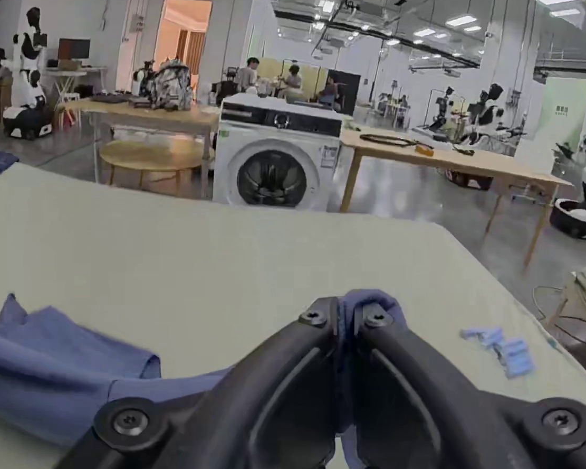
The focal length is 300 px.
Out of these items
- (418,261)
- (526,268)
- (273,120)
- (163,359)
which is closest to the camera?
(163,359)

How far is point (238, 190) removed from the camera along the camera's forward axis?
1.490m

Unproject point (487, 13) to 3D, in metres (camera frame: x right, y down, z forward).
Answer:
(4.631, -5.227, 4.770)

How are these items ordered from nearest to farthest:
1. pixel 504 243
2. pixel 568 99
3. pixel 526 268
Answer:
pixel 526 268
pixel 504 243
pixel 568 99

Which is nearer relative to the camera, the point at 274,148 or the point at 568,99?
the point at 274,148

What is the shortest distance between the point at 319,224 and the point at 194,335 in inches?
21.51

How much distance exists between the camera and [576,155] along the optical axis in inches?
95.71

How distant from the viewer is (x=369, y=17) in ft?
21.545

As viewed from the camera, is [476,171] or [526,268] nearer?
[476,171]

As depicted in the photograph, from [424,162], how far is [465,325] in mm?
1065

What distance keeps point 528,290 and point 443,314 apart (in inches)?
64.29

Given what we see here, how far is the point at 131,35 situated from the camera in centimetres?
458.0

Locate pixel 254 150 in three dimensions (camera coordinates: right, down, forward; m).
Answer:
(-0.189, -0.388, 1.379)

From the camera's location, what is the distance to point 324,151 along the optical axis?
1.379 meters

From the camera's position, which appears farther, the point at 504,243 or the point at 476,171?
the point at 504,243

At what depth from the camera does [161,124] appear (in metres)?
1.372

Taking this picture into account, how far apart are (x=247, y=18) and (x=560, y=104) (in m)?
6.061

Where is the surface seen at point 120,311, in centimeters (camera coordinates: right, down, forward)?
(-32.4, 15.7, 50.8)

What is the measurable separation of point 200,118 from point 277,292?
108.9 centimetres

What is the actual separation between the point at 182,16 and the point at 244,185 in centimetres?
593.0

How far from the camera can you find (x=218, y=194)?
1.490 metres

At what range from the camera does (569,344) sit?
116.0 centimetres

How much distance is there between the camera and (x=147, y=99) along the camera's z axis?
4.949ft
